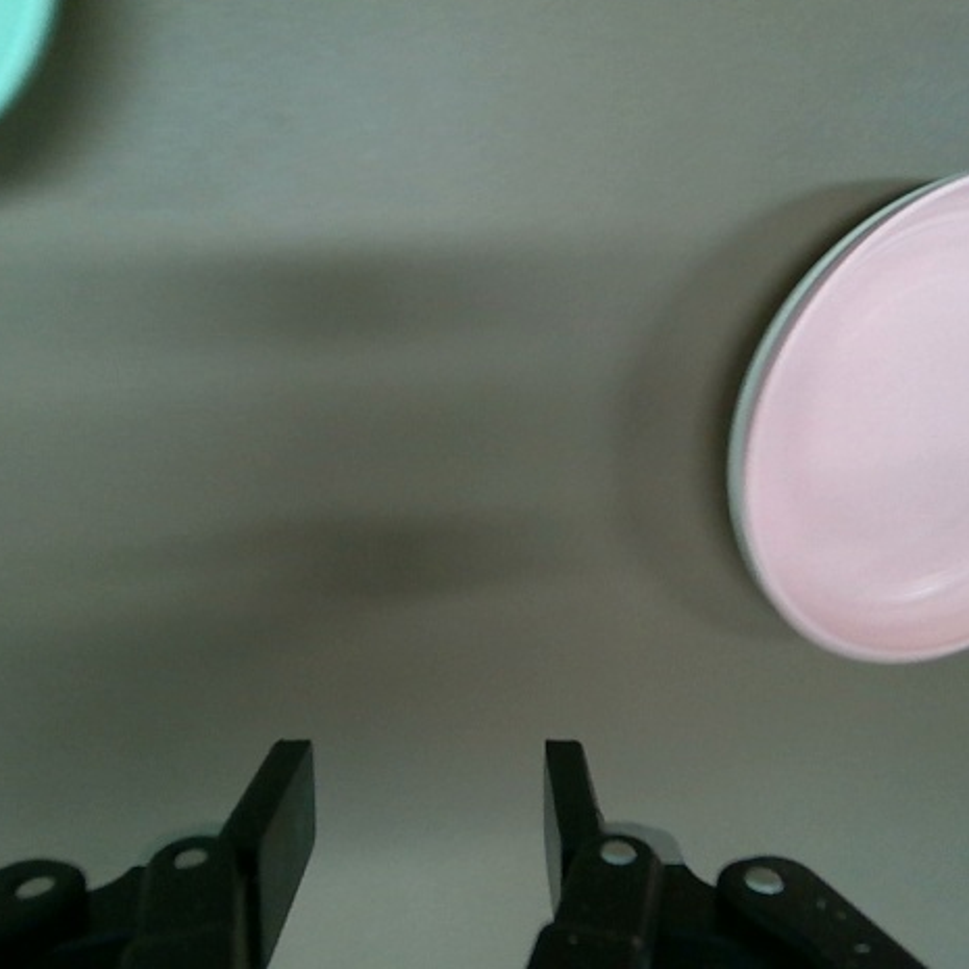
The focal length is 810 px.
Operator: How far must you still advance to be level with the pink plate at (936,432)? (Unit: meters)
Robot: 0.175 meters
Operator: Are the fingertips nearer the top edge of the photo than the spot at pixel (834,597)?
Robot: no
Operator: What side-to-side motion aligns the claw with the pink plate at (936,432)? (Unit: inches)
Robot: right 7.9 inches
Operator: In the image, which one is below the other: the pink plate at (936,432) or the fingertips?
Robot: the fingertips
